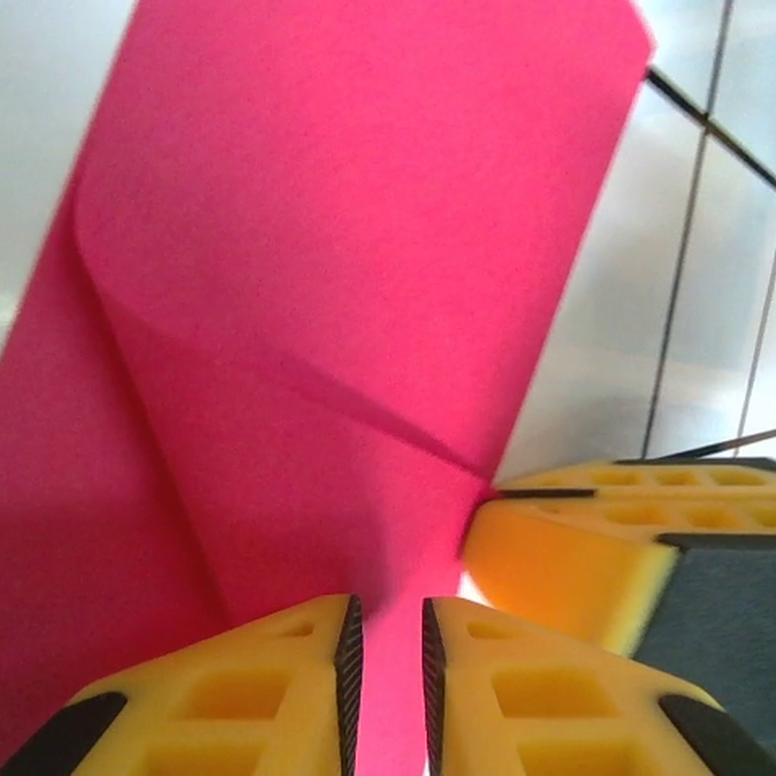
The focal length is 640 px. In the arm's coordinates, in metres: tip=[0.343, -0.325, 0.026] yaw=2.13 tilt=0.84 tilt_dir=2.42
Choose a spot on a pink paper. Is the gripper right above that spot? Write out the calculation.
Pink paper: pixel (259, 388)
Going straight down, the gripper lands at: (328, 588)
Error right in the picture ~ -0.011 m
Error up in the picture ~ 0.035 m
Picture right, in the arm's axes = (cos(yaw), sin(yaw)) = (cos(2.13), sin(2.13)) = (-0.531, 0.848)
Picture up, in the arm's axes = (-sin(yaw), cos(yaw)) = (-0.848, -0.531)
Move = error right * picture right + error up * picture up = -0.011 * (-0.531, 0.848) + 0.035 * (-0.848, -0.531) = (-0.024, -0.028) m
New position = tip + move = (0.343, -0.325) + (-0.024, -0.028) = (0.319, -0.353) m
Length of the move = sqrt((-0.024)**2 + (-0.028)**2) = 0.037 m
Lined up (within 0.02 m)? 0.037 >= 0.02, so no
